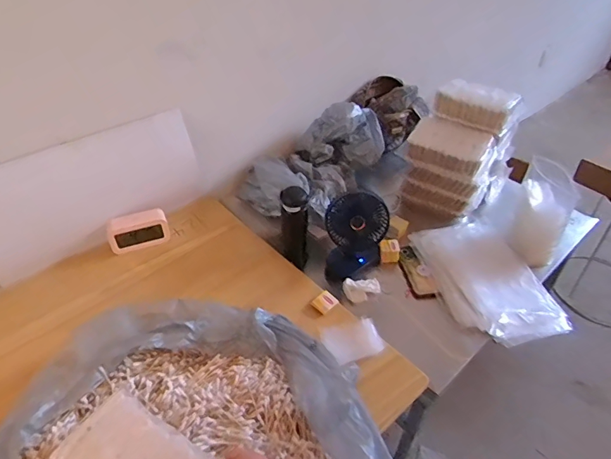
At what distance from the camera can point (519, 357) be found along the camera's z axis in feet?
4.32

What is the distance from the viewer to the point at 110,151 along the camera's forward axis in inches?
40.40

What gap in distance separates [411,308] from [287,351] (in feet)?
1.22

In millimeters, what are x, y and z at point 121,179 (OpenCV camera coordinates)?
(-452, -124, 1059)

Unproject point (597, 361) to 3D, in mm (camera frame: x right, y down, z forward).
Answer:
(913, 411, 1345)

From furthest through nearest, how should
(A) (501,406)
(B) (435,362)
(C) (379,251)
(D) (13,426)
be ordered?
(A) (501,406) → (C) (379,251) → (B) (435,362) → (D) (13,426)

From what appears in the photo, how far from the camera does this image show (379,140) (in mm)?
1360

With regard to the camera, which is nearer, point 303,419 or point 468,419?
point 303,419

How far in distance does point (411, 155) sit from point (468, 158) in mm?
165

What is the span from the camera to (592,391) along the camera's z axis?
1.29m

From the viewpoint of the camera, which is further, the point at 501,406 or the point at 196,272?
the point at 501,406

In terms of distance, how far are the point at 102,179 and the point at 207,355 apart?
537mm

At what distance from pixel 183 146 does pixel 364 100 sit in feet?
2.39

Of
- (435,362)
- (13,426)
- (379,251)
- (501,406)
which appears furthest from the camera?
(501,406)

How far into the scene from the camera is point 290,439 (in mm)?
629

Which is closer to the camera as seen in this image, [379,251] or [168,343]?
[168,343]

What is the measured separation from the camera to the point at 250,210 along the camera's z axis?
4.024 feet

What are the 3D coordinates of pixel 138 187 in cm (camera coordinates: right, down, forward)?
(-42.0, -10.6, 108.5)

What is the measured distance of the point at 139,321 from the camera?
764mm

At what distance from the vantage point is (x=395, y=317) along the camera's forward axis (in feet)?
3.23

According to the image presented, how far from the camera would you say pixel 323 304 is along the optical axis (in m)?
0.92

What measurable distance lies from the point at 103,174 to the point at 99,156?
0.142 feet

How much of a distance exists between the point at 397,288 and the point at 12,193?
2.874 feet
